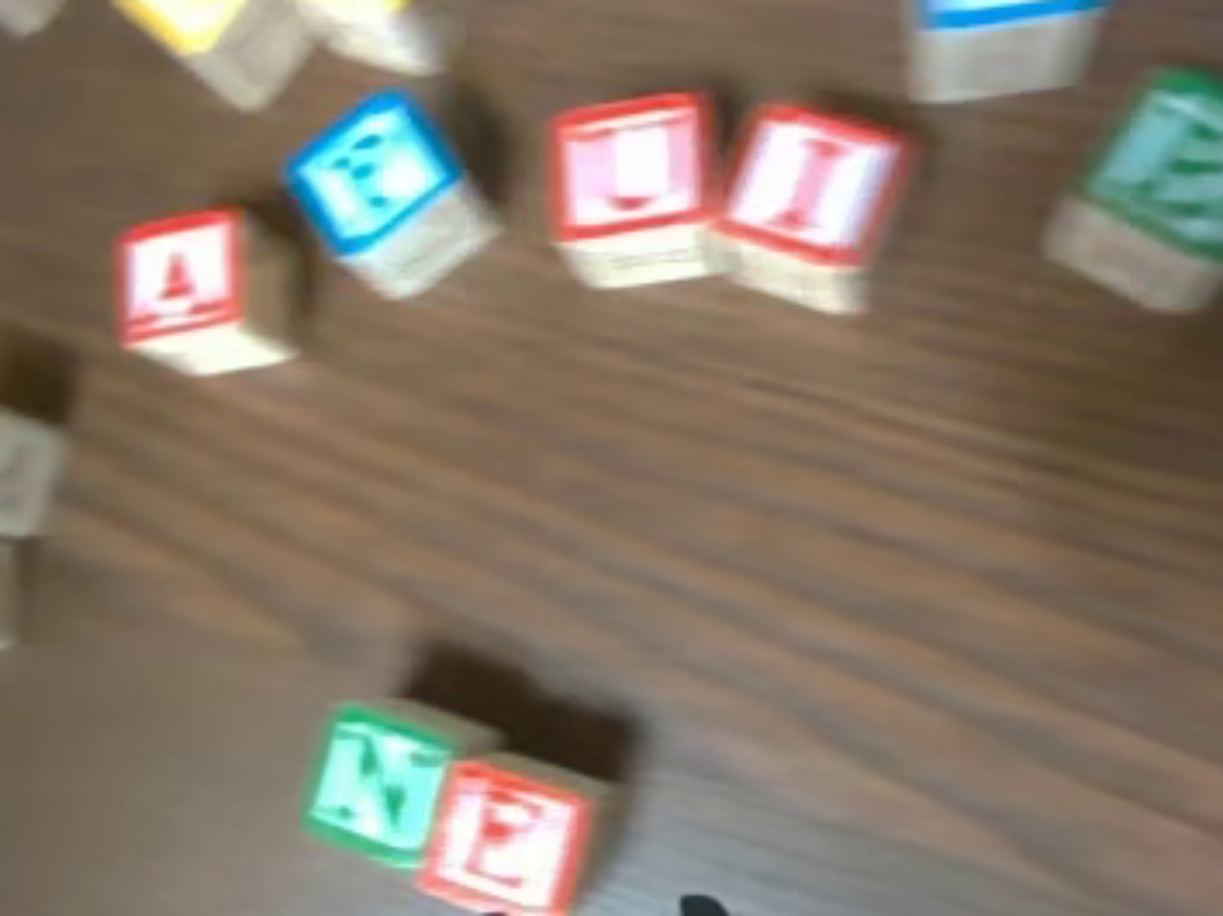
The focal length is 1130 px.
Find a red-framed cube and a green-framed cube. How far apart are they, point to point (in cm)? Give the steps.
Red-framed cube: pixel (633, 146), depth ≈ 23.8 cm
Green-framed cube: pixel (395, 741), depth ≈ 24.2 cm
Difference in the image plane ≈ 13.7 cm
Depth difference = 24.2 - 23.8 = 0.4 cm
Total distance = sqrt(difference in the image plane^2 + depth difference^2) = sqrt(13.7^2 + 0.4^2) = 13.7 cm
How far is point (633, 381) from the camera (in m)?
0.27
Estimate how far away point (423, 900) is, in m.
0.27
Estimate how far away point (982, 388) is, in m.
0.24
